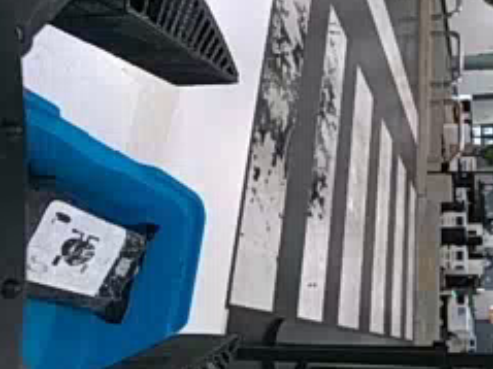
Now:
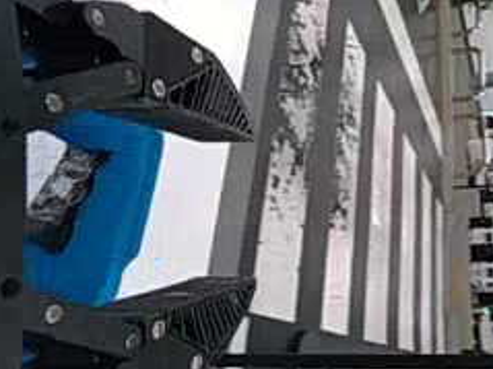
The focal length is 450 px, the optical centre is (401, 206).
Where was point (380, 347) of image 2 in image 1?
[352, 331]
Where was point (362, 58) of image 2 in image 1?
[343, 44]
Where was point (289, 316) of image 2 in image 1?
[268, 305]
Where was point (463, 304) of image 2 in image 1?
[431, 286]
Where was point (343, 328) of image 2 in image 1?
[318, 315]
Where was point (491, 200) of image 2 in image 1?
[464, 186]
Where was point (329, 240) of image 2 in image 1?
[306, 228]
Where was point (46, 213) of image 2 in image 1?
[110, 293]
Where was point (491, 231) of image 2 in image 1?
[462, 215]
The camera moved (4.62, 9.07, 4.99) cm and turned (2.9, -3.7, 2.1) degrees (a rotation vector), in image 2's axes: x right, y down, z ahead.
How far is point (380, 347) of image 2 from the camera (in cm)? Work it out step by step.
Same point in image 1: (352, 331)
Lens distortion: small
Without the rotation = (352, 331) rotated by (-2.9, 3.7, -2.1) degrees = (386, 356)
Disparity in y = 356 − 347 = 9 px, too small to triangulate
Estimated depth ≈ 359.4 cm
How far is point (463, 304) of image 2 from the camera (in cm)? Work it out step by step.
Same point in image 1: (431, 286)
Lens distortion: small
Without the rotation = (431, 286) rotated by (-2.9, 3.7, -2.1) degrees = (464, 309)
Disparity in y = 309 − 304 = 5 px, too small to triangulate
Estimated depth ≈ 737.4 cm
